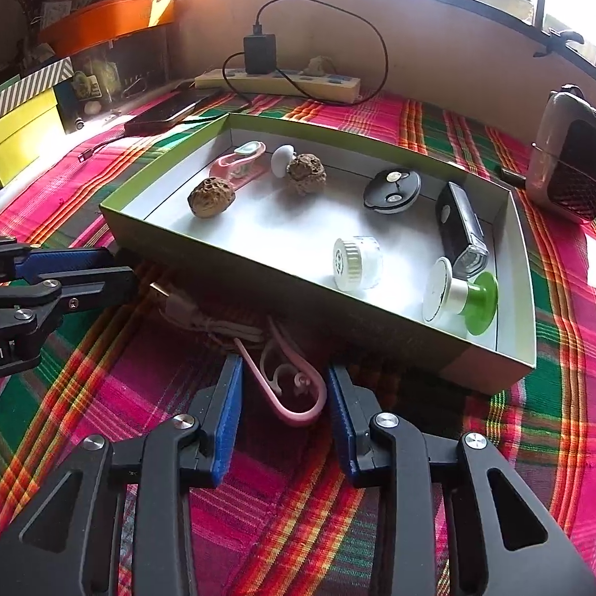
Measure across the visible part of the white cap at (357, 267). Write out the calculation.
Physical span: about 2.6 cm
Edges: (357, 236), (357, 290)
Apparent span = 290 - 236 = 54 px
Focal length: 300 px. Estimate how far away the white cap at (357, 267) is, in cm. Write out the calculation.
Distance from the camera = focal length * physical span / apparent span = 300 * 2.6 / 54 = 14.4 cm
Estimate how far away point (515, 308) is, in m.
0.125
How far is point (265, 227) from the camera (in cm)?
18.7
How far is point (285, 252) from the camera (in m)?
0.174
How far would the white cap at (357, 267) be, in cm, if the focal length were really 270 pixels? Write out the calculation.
Distance from the camera = focal length * physical span / apparent span = 270 * 2.6 / 54 = 13.0 cm
